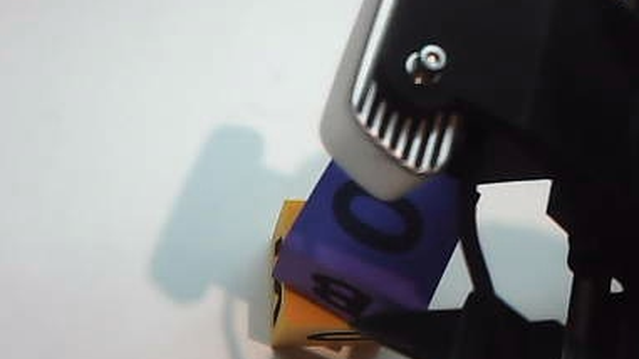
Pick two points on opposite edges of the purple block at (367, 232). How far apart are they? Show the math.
Actual span ≈ 5.1 cm
Endpoints: (307, 202), (443, 270)
Span in pixels = √((443 − 307)² + (270 − 202)²) = 152 px
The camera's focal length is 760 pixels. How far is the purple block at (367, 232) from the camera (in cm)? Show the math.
Depth = focal length × actual span / span in pixels = 760 × 5.1 / 152 = 25.5 cm
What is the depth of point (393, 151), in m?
0.151
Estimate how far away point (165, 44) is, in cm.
38.1
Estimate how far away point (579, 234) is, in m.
0.198
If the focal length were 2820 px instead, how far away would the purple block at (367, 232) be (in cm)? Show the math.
Depth = focal length × actual span / span in pixels = 2820 × 5.1 / 152 = 94.6 cm
